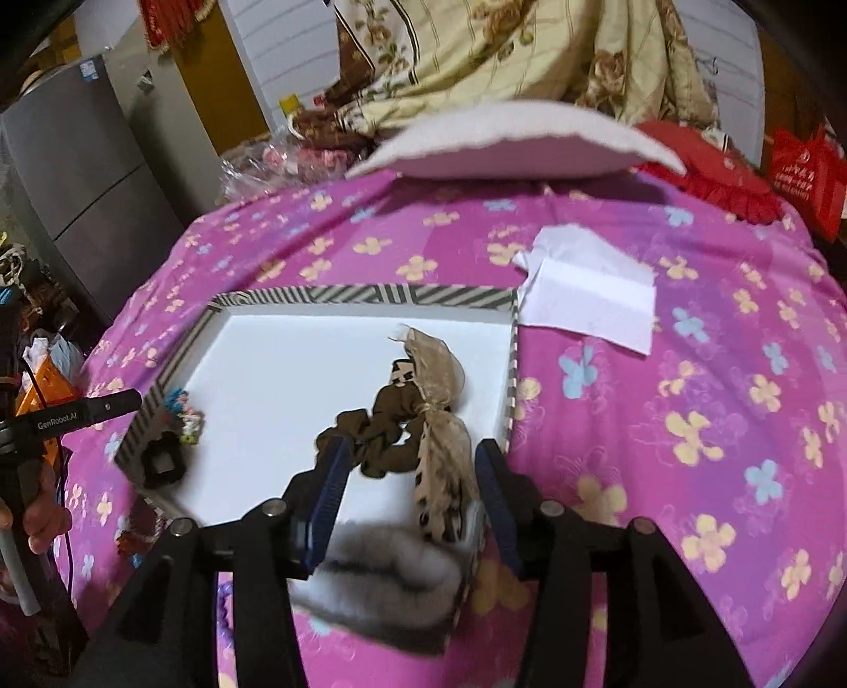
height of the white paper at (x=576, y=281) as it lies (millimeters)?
about 25 millimetres
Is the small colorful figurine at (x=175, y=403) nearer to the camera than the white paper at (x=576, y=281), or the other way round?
the white paper
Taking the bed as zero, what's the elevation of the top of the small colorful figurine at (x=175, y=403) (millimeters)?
about 16 millimetres
